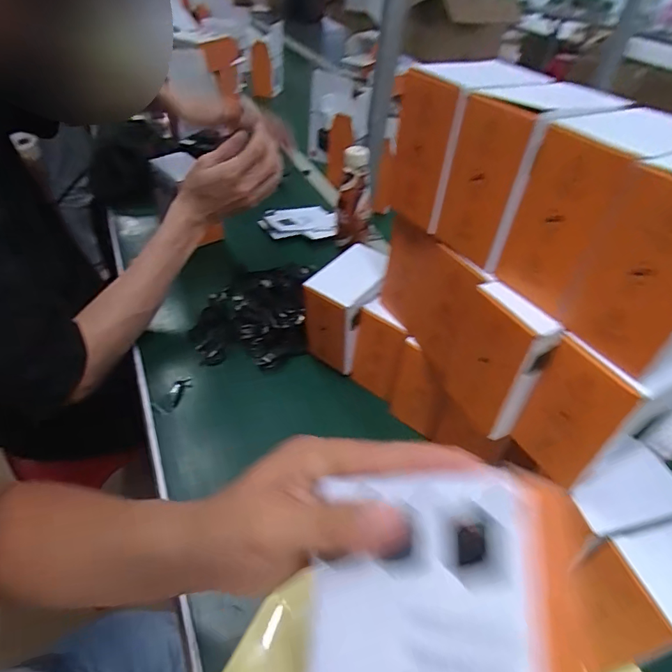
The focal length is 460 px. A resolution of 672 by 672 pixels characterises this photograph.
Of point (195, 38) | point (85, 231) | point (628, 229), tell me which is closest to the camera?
point (628, 229)

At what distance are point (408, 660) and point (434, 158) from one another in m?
0.325

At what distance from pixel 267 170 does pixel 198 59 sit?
1.785 ft

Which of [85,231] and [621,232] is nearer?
[621,232]

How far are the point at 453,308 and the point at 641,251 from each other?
160 millimetres

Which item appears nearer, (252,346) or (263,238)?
(252,346)

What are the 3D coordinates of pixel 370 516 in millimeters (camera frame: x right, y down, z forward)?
(15, 77, 194)

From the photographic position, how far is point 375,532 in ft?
0.632

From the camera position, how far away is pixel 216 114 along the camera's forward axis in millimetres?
588

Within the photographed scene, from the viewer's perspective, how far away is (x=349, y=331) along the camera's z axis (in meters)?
0.493

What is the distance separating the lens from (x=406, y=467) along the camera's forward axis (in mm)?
203

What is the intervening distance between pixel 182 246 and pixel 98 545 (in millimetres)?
378

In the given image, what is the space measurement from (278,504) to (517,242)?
239 mm

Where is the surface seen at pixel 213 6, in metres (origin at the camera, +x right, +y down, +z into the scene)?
(-0.338, -0.910, 1.259)

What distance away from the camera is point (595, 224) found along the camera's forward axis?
0.871 ft

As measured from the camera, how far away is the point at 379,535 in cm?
19.2

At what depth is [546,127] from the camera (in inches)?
10.83

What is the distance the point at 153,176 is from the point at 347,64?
912 millimetres

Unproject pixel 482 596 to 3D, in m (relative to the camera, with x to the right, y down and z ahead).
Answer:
(0.052, 0.093, 0.163)

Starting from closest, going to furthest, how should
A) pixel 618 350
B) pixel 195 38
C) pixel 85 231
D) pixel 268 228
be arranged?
pixel 618 350, pixel 268 228, pixel 195 38, pixel 85 231

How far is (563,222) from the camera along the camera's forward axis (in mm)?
284

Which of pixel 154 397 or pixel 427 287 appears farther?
pixel 154 397

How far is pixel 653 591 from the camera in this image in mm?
294
